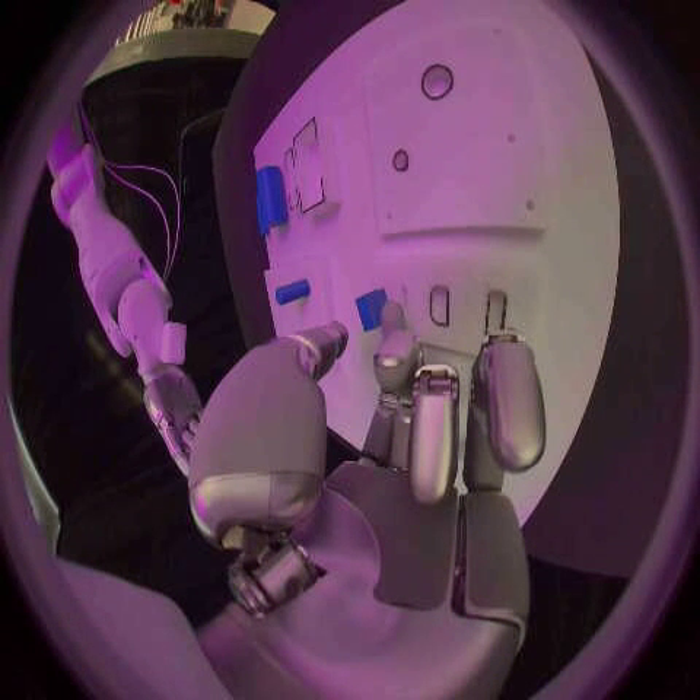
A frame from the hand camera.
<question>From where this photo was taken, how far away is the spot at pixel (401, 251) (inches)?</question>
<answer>5.3 in or so.</answer>
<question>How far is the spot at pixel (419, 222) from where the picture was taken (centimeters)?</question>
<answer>Close to 11.3 cm.</answer>
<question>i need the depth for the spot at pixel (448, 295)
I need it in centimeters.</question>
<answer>It's 11.8 cm away.</answer>
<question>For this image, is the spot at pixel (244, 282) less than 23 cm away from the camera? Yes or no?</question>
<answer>no</answer>
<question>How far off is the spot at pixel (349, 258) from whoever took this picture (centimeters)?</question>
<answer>Around 17.5 cm.</answer>
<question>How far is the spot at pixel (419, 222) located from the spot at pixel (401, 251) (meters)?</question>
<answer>It's about 0.024 m.</answer>
